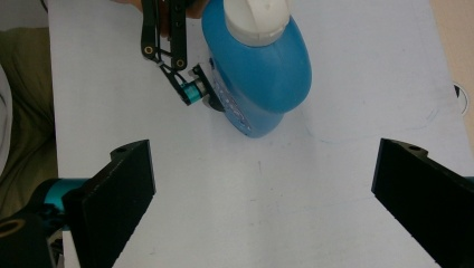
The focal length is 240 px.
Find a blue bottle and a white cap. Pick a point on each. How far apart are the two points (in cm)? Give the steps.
Blue bottle: pixel (252, 36), depth ≈ 11.8 cm
White cap: pixel (257, 18), depth ≈ 11.0 cm
Difference in the image plane ≈ 0.5 cm
Depth difference = 11.8 - 11.0 = 0.8 cm
Total distance = sqrt(difference in the image plane^2 + depth difference^2) = sqrt(0.5^2 + 0.8^2) = 0.9 cm
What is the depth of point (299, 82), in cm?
14.2
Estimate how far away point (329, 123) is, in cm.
29.9
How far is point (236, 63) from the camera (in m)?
0.136
